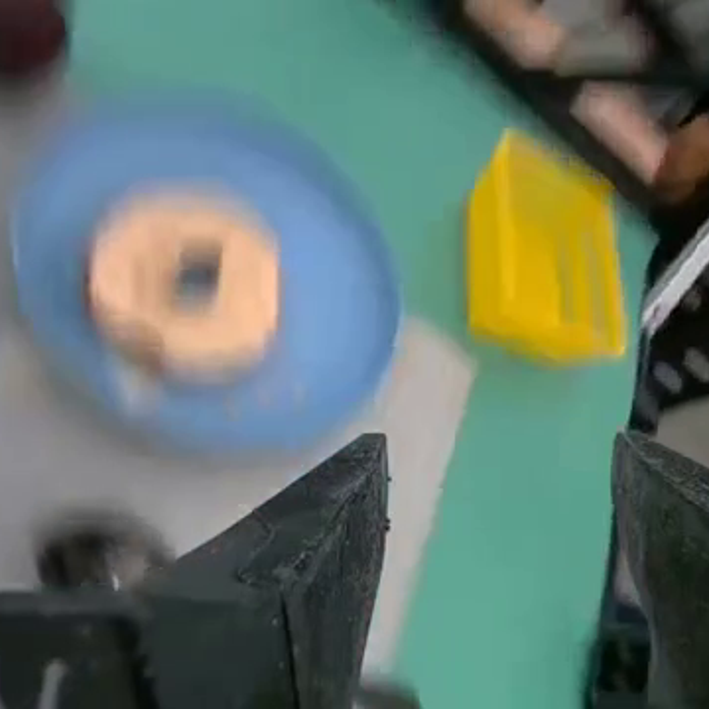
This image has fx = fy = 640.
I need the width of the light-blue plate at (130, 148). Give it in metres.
0.191
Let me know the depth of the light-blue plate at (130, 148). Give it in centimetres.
32.4
